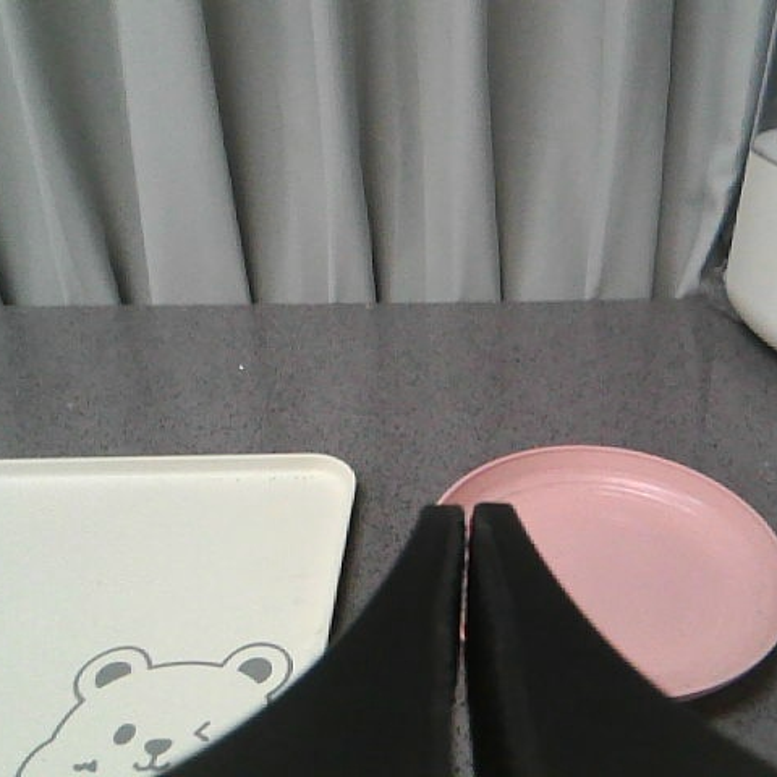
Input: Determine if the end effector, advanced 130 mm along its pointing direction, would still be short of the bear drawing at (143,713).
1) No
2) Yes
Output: 2
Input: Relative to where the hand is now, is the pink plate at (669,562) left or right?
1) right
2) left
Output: 1
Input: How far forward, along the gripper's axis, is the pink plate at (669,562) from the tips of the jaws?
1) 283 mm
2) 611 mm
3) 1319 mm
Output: 1
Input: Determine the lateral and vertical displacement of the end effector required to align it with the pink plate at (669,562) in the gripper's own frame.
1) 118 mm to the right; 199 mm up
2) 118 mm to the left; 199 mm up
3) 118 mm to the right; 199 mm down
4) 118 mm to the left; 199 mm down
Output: 3
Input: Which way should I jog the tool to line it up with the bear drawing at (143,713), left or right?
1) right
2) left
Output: 2
